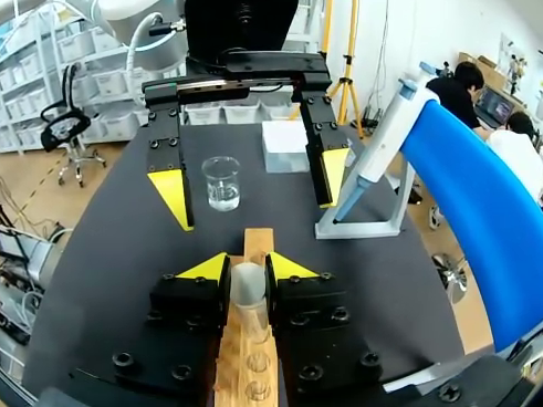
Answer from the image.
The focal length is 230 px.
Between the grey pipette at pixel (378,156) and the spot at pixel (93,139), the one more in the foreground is the grey pipette at pixel (378,156).
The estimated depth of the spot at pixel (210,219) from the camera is 41.2 cm.
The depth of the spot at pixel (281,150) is 47.5 cm.
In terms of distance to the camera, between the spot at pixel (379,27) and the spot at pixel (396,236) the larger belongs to the spot at pixel (379,27).
